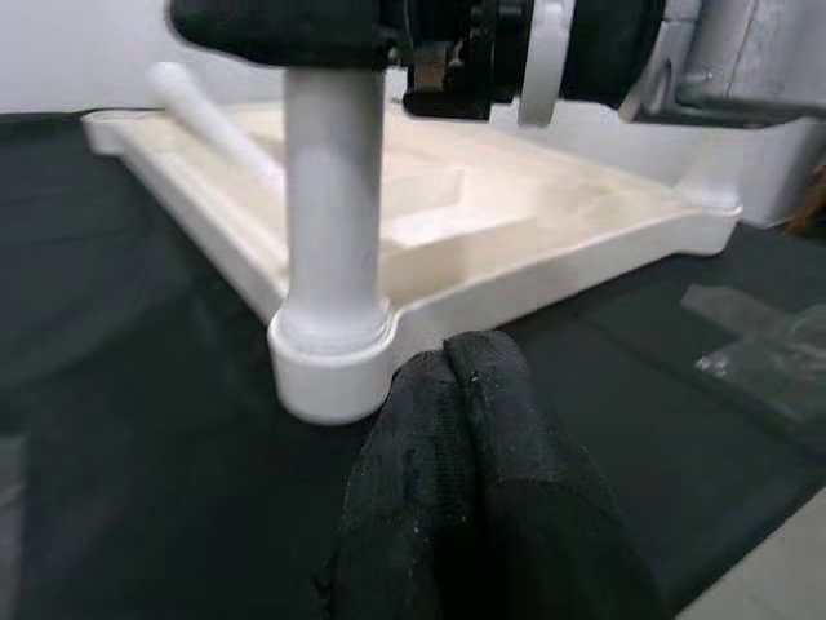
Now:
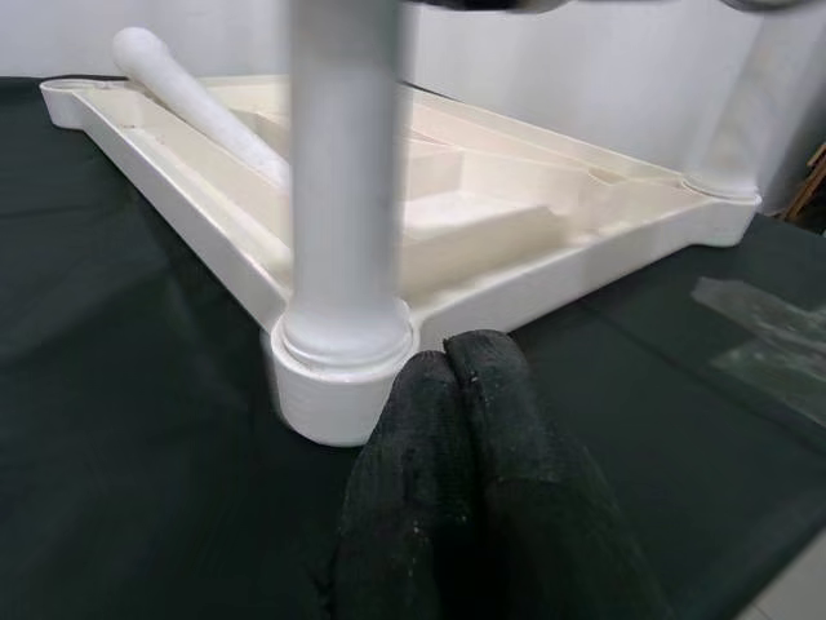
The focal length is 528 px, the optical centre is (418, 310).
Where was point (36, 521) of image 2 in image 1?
[87, 501]
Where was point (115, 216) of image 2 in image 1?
[145, 238]
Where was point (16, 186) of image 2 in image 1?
[56, 213]
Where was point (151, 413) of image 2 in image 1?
[181, 412]
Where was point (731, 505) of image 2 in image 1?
[704, 490]
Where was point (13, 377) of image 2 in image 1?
[61, 382]
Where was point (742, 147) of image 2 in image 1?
[728, 161]
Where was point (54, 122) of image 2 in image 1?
[93, 149]
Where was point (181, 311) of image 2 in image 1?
[206, 323]
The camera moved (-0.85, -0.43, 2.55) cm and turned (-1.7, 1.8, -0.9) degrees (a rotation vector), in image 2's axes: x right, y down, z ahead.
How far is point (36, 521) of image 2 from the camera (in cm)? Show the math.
In image 1: (87, 501)
Lens distortion: small
Corrected for the turn = (87, 501) rotated by (1.7, -1.8, 0.9) degrees = (64, 482)
Parallax in y = 482 - 521 = -39 px
Pixels from centre = 482 - 310 = 172 px
Depth = (focal length · move down - pixels from centre · move ahead) / parallax = (528 · (-0.43) - 172 · 2.55) / (-39) = (-227.04 - 438.6) / (-39) = -665.64 / (-39) = 17.1 cm
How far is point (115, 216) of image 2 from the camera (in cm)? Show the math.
In image 1: (145, 238)
Lens distortion: small
Corrected for the turn = (145, 238) rotated by (1.7, -1.8, 0.9) degrees = (124, 216)
Parallax in x = 124 - 115 = 9 px, too small to triangulate
Estimated depth ≈ 35.9 cm
